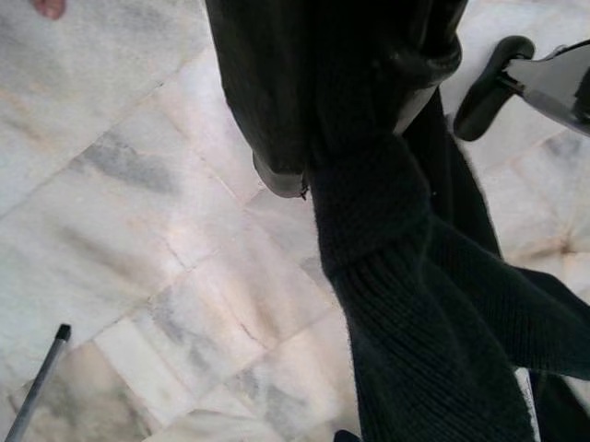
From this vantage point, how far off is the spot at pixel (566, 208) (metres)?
Looks like 0.732 metres.
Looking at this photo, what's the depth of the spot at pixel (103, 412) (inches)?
About 33.8 inches from the camera.
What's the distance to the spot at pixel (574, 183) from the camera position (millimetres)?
Its depth is about 714 millimetres.
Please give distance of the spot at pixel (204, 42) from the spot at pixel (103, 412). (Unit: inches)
roughly 33.0 inches
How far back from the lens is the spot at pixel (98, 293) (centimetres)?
The depth is 76.2 centimetres.
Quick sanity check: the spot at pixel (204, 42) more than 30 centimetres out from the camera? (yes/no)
Yes
